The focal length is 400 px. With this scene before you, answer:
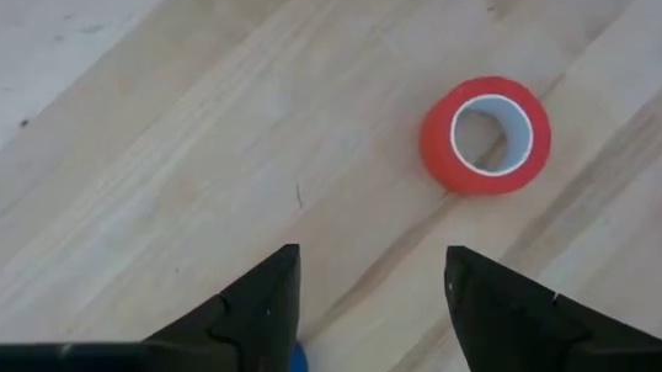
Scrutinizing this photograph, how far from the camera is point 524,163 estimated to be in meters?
0.199

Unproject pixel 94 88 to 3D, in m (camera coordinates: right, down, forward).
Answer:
(-0.130, -0.053, 0.217)

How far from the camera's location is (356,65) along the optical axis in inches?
8.81

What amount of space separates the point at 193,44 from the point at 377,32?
0.103 metres

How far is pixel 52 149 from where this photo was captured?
8.44 inches

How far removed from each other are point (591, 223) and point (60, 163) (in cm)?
29.6

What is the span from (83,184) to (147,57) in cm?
7.7

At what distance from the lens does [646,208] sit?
226 mm

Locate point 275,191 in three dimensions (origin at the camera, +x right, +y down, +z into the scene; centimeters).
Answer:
(-3.1, 0.3, 21.8)

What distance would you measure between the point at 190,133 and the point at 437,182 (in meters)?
0.139

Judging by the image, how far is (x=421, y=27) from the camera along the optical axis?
22.6 centimetres

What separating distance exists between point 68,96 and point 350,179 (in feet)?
0.526

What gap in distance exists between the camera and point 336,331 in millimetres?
215

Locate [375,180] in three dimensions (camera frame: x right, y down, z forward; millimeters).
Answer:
(25, -3, 221)

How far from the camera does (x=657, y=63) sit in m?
0.231

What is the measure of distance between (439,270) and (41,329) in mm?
216

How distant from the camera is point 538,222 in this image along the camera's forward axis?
0.731 feet

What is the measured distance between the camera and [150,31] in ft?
0.722
